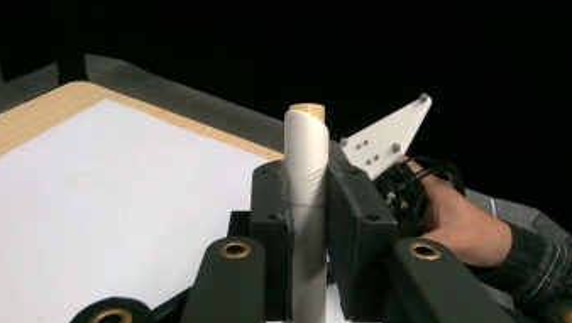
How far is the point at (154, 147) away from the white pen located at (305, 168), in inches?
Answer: They're about 15.4 in apart.
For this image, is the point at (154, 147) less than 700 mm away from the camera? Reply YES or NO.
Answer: YES
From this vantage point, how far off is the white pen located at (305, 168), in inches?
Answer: It's about 3.9 in away.
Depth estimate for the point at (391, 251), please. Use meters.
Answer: I'd estimate 0.074 m.
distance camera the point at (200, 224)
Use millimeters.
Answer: 372 mm from the camera.
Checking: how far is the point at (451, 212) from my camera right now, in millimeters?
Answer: The depth is 333 mm.
